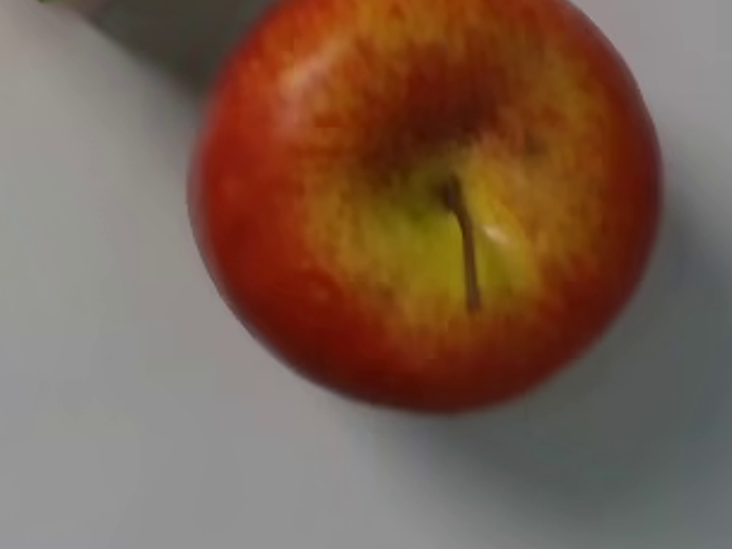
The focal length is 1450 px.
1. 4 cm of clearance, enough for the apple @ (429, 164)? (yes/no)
no
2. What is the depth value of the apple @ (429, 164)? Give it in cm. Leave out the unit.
22.1
